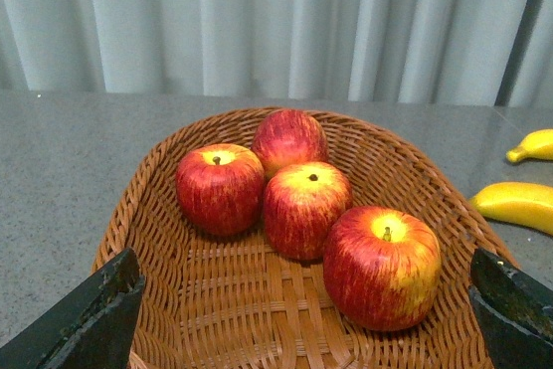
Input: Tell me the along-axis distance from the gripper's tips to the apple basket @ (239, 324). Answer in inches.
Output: 3.6
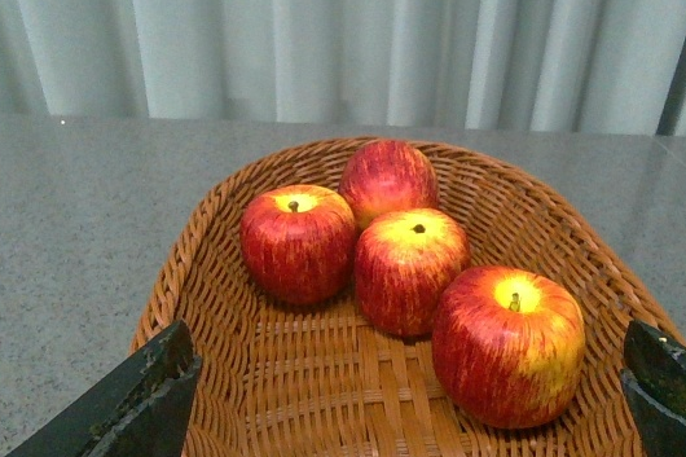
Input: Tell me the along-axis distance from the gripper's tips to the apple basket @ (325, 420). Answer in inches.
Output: 3.6
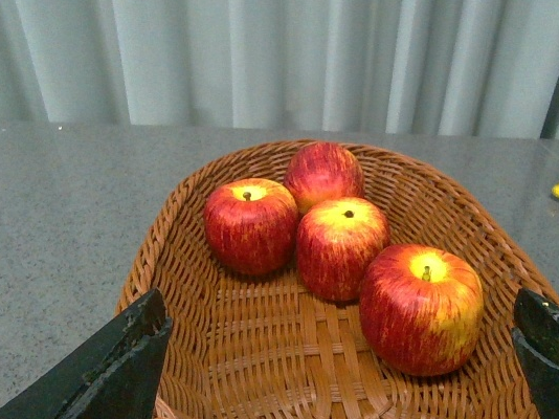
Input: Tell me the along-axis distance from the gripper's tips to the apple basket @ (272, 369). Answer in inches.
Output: 3.6
